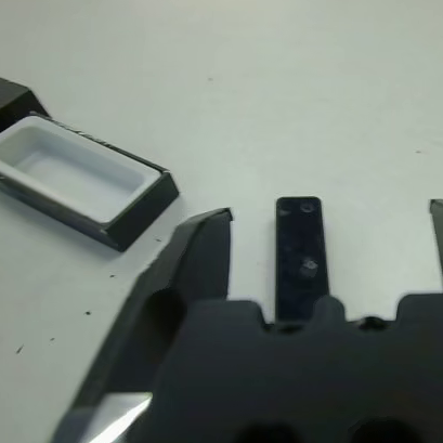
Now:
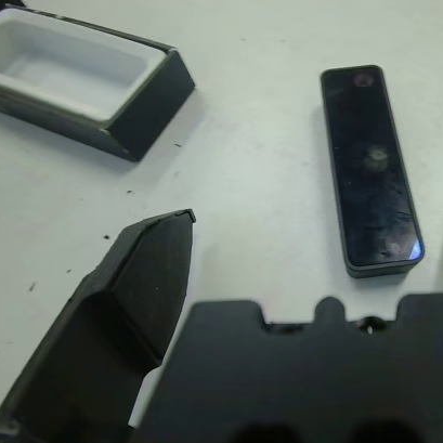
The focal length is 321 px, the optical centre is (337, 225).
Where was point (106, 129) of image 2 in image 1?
[105, 230]
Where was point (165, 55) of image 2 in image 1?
[160, 175]
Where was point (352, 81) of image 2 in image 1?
[299, 207]
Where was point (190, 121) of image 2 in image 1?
[170, 222]
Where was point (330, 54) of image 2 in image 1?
[288, 178]
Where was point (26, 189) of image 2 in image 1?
[23, 266]
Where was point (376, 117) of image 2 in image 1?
[312, 235]
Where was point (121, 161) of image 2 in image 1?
[109, 250]
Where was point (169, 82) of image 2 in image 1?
[159, 193]
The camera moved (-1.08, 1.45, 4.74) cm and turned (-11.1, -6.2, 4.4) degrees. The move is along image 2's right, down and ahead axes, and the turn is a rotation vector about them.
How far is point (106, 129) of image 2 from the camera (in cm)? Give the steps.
Same point in image 1: (105, 230)
Lens distortion: small
Corrected for the turn = (105, 230) rotated by (11.1, 6.2, -4.4) degrees = (151, 185)
Parallax in y = 185 − 129 = 56 px
Pixels from centre = 185 − 225 = -40 px
Depth = (focal length × move down − pixels from centre × move ahead) / parallax = (321 × 1.45 − (-40) × 4.74) / 56 = (465.45 − (-189.6)) / 56 = 655.05 / 56 = 11.7 cm
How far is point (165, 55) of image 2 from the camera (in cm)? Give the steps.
Same point in image 1: (160, 175)
Lens distortion: small
Corrected for the turn = (160, 175) rotated by (11.1, 6.2, -4.4) degrees = (191, 126)
Parallax in y = 126 − 55 = 71 px
Pixels from centre = 126 − 225 = -99 px
Depth = (focal length × move down − pixels from centre × move ahead) / parallax = (321 × 1.45 − (-99) × 4.74) / 71 = (465.45 − (-469.26)) / 71 = 934.71 / 71 = 13.2 cm
